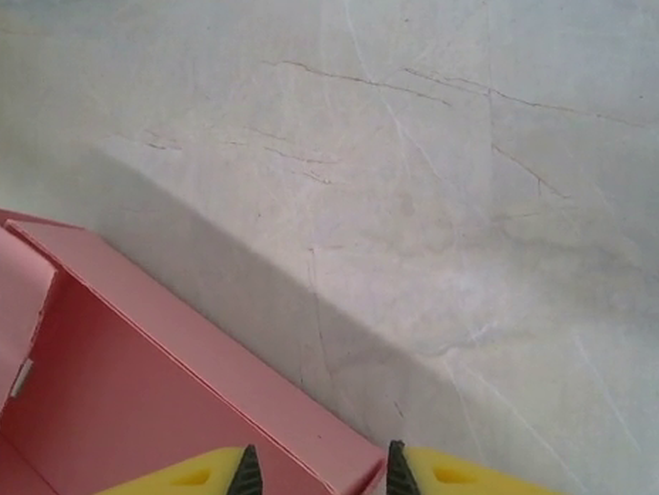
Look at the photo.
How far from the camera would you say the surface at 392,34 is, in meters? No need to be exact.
~0.19 m

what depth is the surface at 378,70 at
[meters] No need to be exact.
~0.19 m

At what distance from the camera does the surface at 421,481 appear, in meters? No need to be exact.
~0.07 m

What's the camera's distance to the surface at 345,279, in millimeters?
~187 mm

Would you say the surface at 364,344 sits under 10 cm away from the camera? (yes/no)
no

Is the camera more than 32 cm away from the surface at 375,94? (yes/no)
no

